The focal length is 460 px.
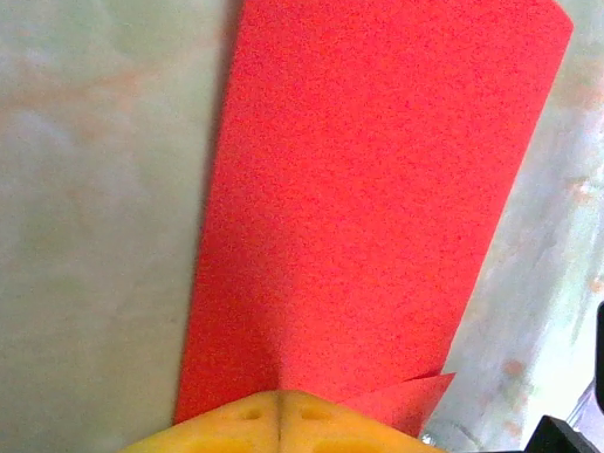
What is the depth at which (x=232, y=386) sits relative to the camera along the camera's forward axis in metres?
0.082

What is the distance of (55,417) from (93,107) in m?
0.040

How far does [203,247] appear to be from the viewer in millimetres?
67

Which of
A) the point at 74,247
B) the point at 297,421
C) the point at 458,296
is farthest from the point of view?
the point at 458,296

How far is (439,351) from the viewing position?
148 mm

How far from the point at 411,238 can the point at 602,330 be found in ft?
0.301

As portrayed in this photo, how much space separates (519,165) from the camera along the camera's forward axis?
0.477 ft

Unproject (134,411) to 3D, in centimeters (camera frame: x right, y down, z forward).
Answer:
(-2.5, 2.8, 6.7)

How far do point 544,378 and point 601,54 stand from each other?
0.747ft

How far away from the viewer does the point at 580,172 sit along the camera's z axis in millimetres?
213

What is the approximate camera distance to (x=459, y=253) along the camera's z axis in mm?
134

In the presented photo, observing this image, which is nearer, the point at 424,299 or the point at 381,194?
the point at 381,194

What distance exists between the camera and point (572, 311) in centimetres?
31.7

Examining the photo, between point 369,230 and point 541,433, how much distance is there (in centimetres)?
14.5

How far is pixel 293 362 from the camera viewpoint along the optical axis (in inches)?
3.66

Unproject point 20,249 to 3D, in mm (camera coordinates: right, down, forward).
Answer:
(-31, 3, 48)

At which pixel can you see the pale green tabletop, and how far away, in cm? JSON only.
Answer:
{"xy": [28, 196], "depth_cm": 4.8}

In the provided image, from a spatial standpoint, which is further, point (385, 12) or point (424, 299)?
point (424, 299)
